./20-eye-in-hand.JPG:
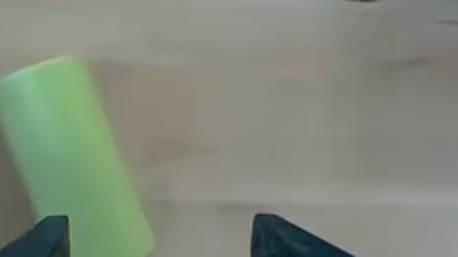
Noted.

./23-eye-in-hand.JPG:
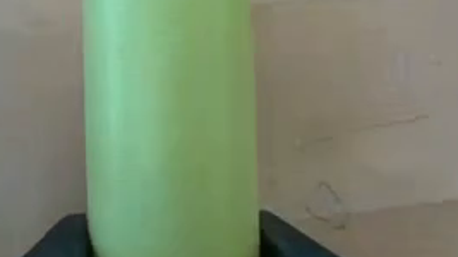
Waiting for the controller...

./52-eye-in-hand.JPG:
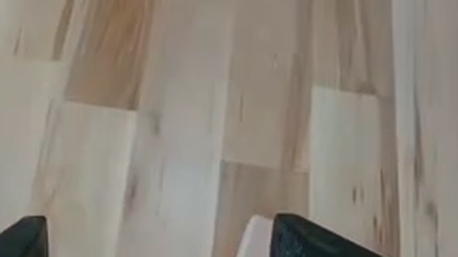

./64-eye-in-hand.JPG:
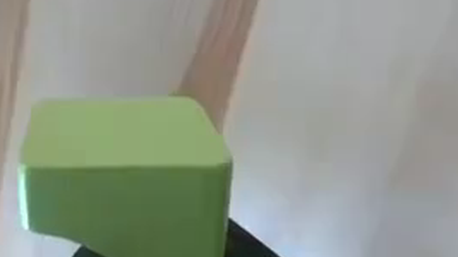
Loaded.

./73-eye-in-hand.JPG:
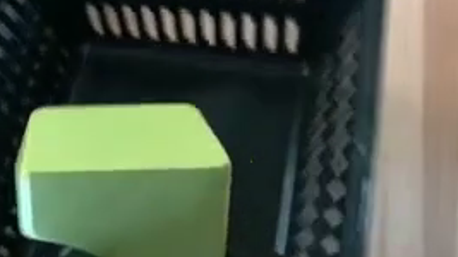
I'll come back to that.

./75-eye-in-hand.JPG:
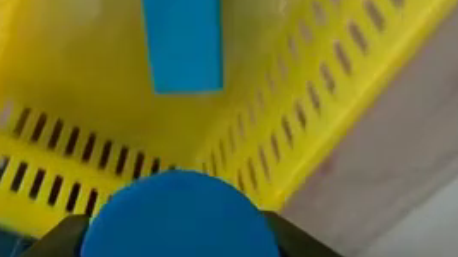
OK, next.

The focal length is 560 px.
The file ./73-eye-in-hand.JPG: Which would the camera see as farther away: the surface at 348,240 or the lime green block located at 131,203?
surface at 348,240
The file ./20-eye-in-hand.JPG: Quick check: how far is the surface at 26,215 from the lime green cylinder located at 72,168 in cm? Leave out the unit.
3.1
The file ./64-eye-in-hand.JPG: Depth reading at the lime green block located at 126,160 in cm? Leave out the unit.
7.4
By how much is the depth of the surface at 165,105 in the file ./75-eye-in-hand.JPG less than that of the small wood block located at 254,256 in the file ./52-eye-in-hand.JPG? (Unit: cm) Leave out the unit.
4.7
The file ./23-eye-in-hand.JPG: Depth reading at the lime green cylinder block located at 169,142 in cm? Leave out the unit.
8.1
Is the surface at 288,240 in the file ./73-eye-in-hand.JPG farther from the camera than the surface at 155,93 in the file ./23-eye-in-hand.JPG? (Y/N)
Y.
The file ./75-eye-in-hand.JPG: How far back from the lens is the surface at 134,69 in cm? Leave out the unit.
20.9
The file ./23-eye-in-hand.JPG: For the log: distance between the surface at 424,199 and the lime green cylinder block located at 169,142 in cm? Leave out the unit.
5.8
